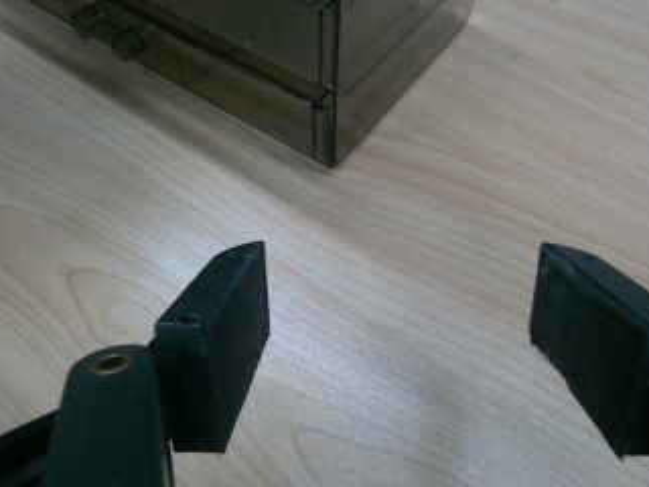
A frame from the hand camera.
Tell me the distance from the viewpoint to the spot at pixel [337, 254]. -> 16.6 centimeters
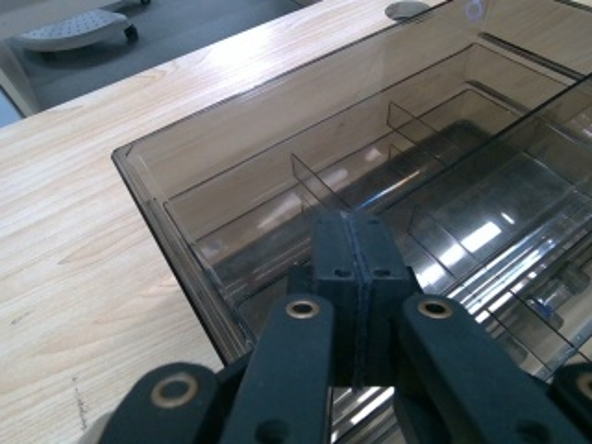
Tell me the distance from the viewpoint to the spot at pixel [8, 154]. -> 32.9 centimeters
